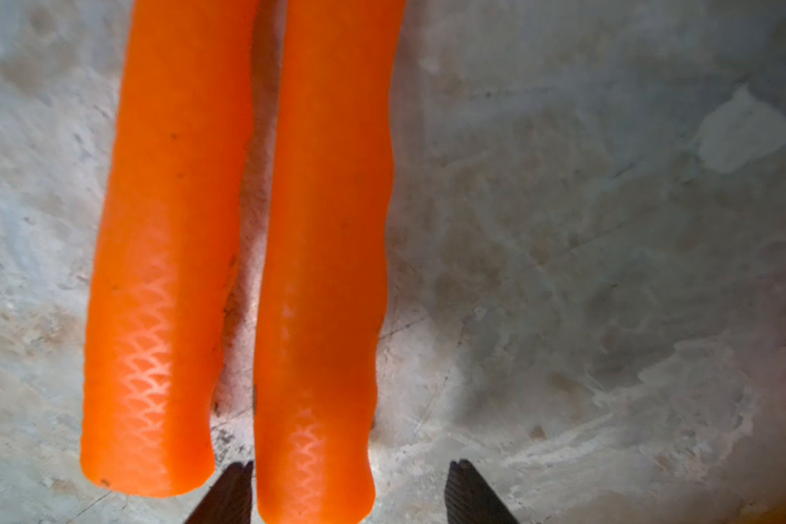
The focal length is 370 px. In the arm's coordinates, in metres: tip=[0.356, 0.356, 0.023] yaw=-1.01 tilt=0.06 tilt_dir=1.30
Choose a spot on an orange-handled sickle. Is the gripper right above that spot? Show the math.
Orange-handled sickle: pixel (323, 303)
Going straight down, the gripper lands at: (344, 482)
Offset right in the picture ≈ -0.005 m
Offset up in the picture ≈ 0.049 m
Picture right, in the arm's axes = (cos(yaw), sin(yaw)) = (cos(-1.01), sin(-1.01)) = (0.532, -0.847)
Picture up, in the arm's axes = (-sin(yaw), cos(yaw)) = (0.847, 0.532)
Move = offset right * picture right + offset up * picture up = -0.005 * (0.532, -0.847) + 0.049 * (0.847, 0.532) = (0.039, 0.030) m
Goal = tip + move = (0.356, 0.356) + (0.039, 0.030) = (0.395, 0.386) m
Length of the move = sqrt(0.039^2 + 0.030^2) = 0.049 m
Lined up (within 0.02 m)? 0.049 >= 0.02, so no
